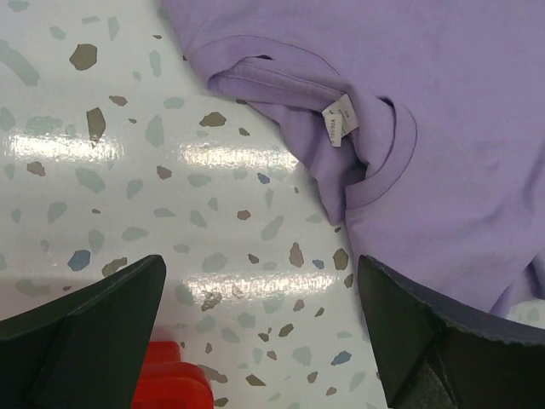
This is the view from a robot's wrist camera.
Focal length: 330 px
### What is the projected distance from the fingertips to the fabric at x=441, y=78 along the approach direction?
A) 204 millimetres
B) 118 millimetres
A)

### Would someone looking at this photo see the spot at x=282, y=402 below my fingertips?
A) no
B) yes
B)

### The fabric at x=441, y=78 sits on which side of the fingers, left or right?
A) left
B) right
B)

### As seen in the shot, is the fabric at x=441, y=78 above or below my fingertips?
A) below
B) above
B)

